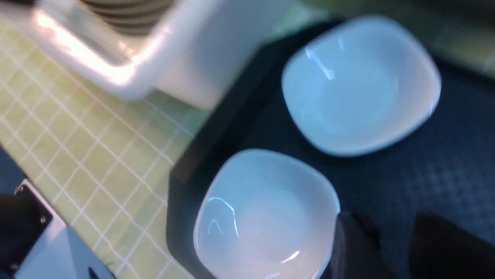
What would you say the width of the white plate @ [361, 83] is?
A) 20.9 cm
B) 12.6 cm
B
I want to know how far the white plate @ [361, 83] is from the camera.
A) 55.8 cm
B) 32.4 cm
C) 96.1 cm
D) 18.8 cm
B
